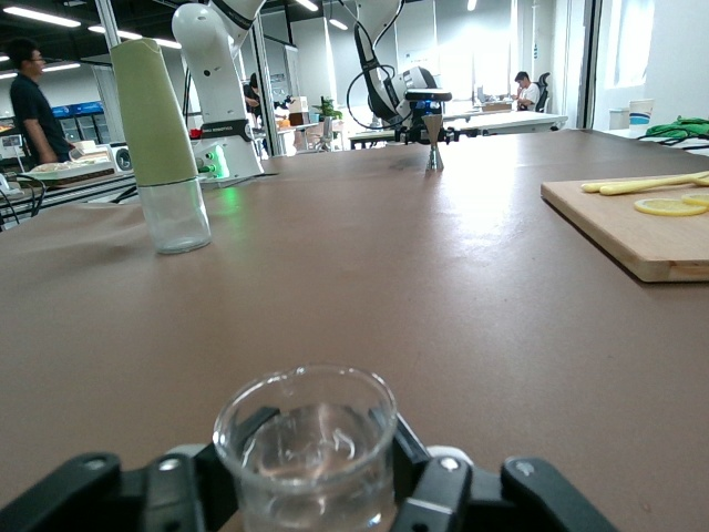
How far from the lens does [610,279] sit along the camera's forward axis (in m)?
0.32

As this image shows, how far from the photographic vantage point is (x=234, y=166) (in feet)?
3.47

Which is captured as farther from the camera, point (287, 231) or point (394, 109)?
point (394, 109)

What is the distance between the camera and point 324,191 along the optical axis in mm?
821

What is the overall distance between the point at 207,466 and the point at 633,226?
397 millimetres

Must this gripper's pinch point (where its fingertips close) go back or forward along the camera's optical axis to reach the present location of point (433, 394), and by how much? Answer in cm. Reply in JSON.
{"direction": "forward", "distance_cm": 5.0}

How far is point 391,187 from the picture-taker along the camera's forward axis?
0.79 metres

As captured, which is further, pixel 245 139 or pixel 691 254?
pixel 245 139

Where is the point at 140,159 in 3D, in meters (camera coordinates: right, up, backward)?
(-0.245, 0.123, -0.481)

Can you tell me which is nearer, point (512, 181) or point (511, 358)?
point (511, 358)

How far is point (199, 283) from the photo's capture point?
0.41 meters

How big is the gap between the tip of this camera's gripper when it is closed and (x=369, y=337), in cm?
11.5

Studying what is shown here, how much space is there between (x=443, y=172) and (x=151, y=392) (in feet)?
2.52

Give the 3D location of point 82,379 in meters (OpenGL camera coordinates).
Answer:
(-0.169, -0.069, -0.261)

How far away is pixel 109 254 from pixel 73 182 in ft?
4.73

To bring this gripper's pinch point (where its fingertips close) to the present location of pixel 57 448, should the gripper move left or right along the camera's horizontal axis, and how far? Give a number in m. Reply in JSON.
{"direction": "left", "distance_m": 0.133}

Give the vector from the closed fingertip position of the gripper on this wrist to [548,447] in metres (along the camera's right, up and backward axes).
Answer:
(0.089, -0.014, -0.010)

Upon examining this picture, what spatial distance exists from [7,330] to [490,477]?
39.4 centimetres

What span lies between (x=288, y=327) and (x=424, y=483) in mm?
205

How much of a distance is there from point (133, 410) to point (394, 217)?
40.4 cm

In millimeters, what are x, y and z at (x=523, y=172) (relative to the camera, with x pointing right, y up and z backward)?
(310, 179, -798)

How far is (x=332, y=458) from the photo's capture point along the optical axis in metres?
0.15

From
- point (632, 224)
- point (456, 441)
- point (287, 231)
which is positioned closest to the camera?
point (456, 441)

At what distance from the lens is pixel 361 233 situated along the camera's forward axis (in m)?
0.51

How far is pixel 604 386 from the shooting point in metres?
0.21

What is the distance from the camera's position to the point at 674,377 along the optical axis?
208 mm

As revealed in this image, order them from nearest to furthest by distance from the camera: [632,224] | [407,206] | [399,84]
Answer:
[632,224]
[407,206]
[399,84]
